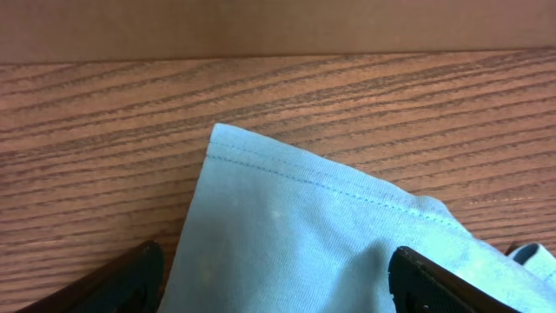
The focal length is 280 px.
Is the fingertip distance to the light blue T-shirt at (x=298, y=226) shorter than 0.04m?
yes

